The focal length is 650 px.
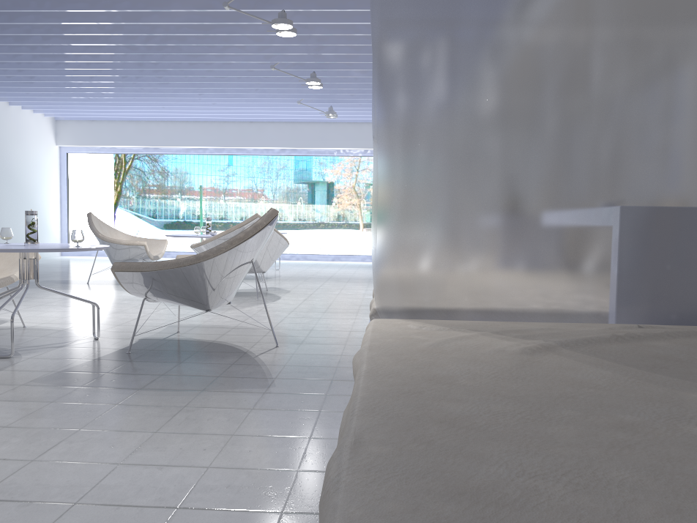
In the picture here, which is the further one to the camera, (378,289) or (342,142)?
(342,142)

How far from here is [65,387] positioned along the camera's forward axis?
2.63m

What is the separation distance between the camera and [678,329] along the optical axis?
1.73 m

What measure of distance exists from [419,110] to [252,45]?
196 inches

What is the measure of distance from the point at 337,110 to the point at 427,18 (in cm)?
850

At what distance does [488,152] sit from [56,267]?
8419mm

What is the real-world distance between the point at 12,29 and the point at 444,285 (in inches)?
237

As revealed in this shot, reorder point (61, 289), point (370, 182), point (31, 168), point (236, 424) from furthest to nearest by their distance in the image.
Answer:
1. point (370, 182)
2. point (31, 168)
3. point (61, 289)
4. point (236, 424)

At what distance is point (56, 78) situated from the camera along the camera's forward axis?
8.46 meters

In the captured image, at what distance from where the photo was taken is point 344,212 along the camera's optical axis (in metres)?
13.3

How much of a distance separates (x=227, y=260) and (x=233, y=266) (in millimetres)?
86

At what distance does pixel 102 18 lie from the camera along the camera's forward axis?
5914 mm

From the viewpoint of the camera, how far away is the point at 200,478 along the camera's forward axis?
1.71 metres

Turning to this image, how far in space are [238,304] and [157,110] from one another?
6613 mm

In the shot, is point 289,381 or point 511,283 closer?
point 511,283

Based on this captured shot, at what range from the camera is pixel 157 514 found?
1.50 meters

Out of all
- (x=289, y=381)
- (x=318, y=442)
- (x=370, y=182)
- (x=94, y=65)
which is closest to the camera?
(x=318, y=442)

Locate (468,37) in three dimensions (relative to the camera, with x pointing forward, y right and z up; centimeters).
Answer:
(202, 37, 69)

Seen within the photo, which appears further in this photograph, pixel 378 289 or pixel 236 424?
pixel 236 424

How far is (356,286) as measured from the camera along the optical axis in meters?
7.12

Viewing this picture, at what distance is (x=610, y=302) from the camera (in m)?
2.00

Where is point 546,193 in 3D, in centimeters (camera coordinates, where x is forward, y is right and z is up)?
(203, 62, 21)

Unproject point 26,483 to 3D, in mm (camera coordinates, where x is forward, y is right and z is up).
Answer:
(1668, -827, -569)
